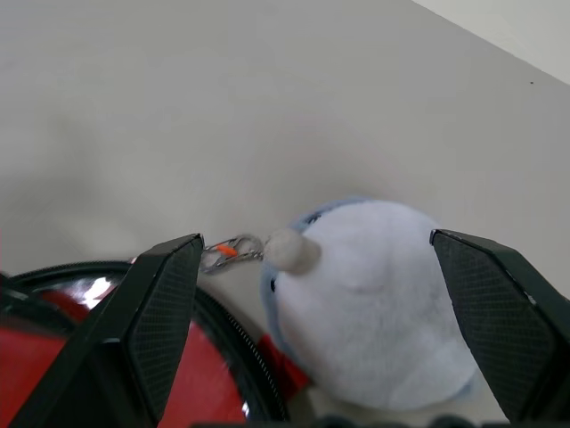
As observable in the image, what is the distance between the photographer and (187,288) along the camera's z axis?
0.300ft

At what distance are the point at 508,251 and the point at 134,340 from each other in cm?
8.1

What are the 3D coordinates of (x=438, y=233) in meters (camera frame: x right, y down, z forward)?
(0.047, 0.006, 0.104)

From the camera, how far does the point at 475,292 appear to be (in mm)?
83

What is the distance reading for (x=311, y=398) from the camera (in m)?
0.138

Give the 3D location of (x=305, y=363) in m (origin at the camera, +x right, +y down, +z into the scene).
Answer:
(0.010, 0.059, 0.137)

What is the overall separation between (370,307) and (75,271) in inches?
5.22

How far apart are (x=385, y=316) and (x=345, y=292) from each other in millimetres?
16

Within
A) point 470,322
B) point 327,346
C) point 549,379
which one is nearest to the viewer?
point 549,379

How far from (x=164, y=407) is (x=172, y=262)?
3.0cm

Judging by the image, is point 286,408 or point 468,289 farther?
point 286,408

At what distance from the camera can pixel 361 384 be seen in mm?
126

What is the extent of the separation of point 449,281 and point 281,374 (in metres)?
0.079

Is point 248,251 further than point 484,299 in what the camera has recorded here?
Yes

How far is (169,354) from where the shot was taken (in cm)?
7.6

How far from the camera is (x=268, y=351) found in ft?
0.478

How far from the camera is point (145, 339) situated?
65 millimetres

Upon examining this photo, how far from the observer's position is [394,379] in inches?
4.85

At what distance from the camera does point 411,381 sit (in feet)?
0.400

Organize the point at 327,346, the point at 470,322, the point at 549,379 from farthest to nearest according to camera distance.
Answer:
the point at 327,346
the point at 470,322
the point at 549,379

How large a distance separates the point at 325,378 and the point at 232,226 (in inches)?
3.27

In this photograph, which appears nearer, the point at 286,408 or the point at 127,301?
the point at 127,301

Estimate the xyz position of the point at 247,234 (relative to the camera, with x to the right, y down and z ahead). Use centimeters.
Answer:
(-1.6, 1.0, 17.4)
